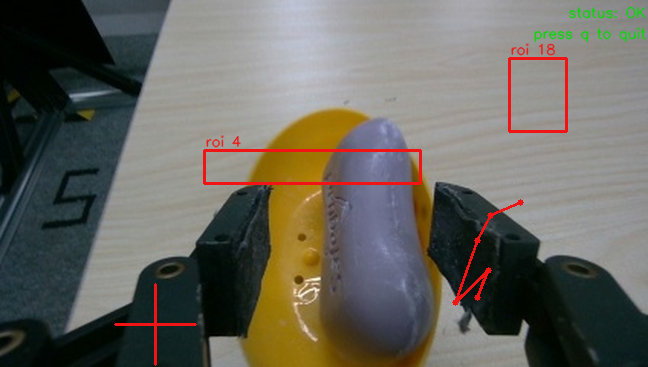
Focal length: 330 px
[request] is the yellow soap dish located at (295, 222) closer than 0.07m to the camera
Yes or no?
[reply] No
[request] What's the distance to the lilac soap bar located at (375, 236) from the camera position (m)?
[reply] Depth: 0.111m.
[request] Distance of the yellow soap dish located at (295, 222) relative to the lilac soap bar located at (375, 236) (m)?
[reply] Looks like 0.066m.
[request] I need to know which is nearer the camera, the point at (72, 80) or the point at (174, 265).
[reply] The point at (174, 265) is the nearer one.
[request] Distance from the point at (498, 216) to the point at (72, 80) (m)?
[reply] The distance is about 1.521m.
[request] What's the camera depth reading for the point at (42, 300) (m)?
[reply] I'd estimate 0.786m.
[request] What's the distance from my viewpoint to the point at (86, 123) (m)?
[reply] That's 1.130m.
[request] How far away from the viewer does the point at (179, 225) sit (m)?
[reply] Its depth is about 0.188m.
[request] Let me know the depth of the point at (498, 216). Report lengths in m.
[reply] It's roughly 0.081m from the lens.
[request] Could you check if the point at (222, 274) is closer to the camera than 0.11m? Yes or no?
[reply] Yes
